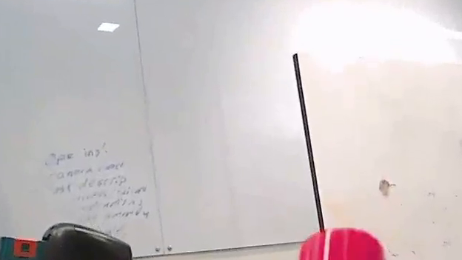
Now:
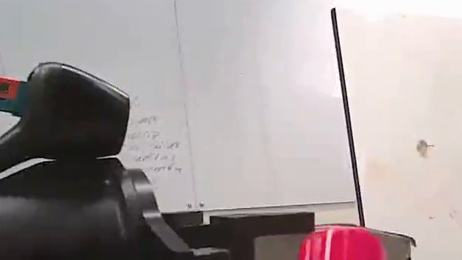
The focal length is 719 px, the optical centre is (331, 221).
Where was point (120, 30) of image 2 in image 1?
[86, 77]
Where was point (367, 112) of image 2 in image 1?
[330, 154]
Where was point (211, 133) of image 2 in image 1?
[177, 176]
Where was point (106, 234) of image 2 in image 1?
out of view
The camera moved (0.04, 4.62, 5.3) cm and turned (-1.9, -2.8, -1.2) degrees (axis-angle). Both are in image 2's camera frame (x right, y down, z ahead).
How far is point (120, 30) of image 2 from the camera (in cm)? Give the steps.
In image 1: (86, 77)
Lens distortion: small
Corrected for the turn = (86, 77) rotated by (1.9, 2.8, 1.2) degrees = (126, 50)
Parallax in y = 50 - 30 = 20 px
Pixels from centre = 50 - 221 = -171 px
Depth = (focal length × move down - pixels from centre × move ahead) / parallax = (719 × 4.62 - (-171) × 5.3) / 20 = (3321.78 - (-906.3)) / 20 = 4228.08 / 20 = 211.4 cm
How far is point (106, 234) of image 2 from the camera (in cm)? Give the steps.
In image 1: out of view, so can't triangulate
Depth by eye ≈ 25.5 cm
